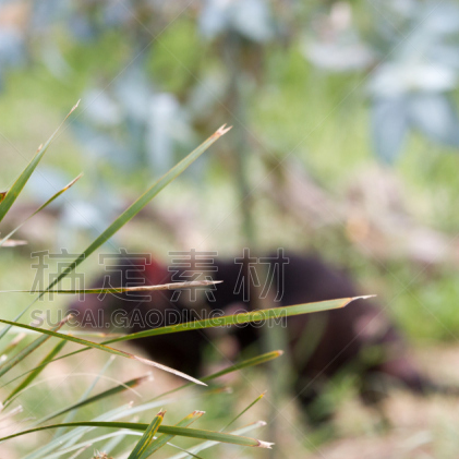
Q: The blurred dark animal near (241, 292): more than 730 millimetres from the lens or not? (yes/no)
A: Yes
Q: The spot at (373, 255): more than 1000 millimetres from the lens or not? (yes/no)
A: Yes
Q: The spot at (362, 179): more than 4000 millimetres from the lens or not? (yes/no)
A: No
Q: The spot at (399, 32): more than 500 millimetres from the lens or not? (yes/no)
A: Yes
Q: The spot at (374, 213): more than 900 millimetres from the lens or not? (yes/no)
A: Yes
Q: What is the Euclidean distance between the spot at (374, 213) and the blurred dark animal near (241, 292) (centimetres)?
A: Approximately 61.2 centimetres
